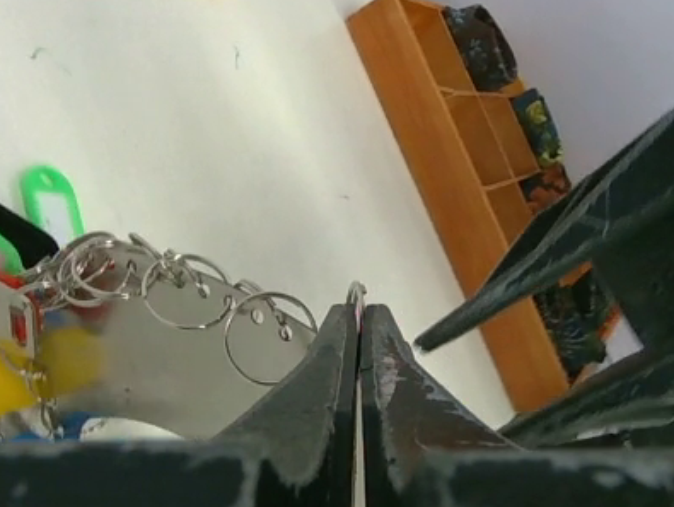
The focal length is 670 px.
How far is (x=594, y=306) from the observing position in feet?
1.682

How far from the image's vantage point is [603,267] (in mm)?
214

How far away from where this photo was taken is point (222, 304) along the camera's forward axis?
0.594 feet

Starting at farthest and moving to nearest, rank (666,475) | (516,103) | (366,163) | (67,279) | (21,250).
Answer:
(516,103) → (366,163) → (21,250) → (67,279) → (666,475)

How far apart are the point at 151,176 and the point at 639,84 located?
0.553 metres

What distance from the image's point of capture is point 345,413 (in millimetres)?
88

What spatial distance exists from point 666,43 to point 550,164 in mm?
193

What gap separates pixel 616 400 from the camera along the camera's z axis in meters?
0.163

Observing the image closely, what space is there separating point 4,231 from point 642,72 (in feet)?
2.079

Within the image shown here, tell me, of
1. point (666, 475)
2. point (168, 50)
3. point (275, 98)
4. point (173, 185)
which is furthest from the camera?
point (275, 98)

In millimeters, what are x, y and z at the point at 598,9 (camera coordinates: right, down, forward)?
(273, -255, 671)

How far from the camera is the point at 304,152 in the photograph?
419 mm

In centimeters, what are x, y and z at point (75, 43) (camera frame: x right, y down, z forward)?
(-11.9, -9.6, 30.5)

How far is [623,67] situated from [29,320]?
64.5 centimetres

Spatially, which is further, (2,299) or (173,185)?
(173,185)

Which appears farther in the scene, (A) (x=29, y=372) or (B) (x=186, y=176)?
(B) (x=186, y=176)

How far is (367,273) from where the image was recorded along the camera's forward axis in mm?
425

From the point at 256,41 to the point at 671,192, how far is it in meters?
0.316

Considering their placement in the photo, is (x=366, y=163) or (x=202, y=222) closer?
(x=202, y=222)

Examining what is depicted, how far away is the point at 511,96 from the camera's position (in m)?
0.642

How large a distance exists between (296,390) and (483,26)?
1.731 ft

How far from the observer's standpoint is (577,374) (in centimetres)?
51.9

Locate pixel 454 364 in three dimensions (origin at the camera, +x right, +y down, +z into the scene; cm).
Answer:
(8.4, 7.8, 47.2)
